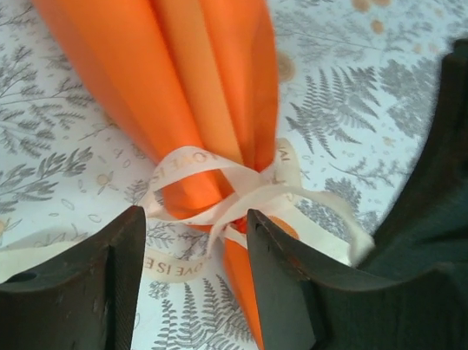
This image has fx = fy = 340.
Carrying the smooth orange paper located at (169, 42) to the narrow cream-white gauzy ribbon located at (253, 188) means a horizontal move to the right in the frame.
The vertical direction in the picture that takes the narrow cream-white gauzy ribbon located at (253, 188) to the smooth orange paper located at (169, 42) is up.
